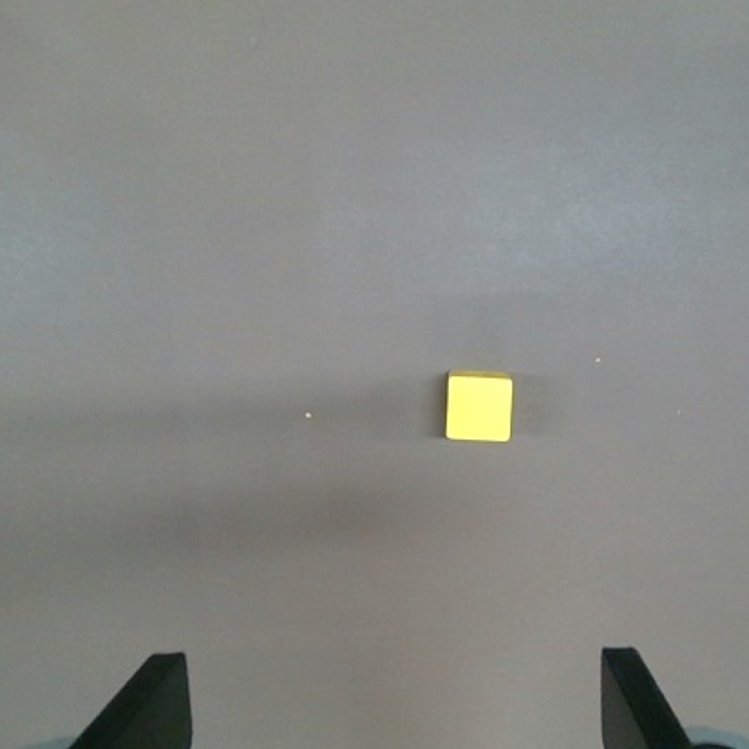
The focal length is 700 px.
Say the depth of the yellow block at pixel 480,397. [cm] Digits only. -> 54.0
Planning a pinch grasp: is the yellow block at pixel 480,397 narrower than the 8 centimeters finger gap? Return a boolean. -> True
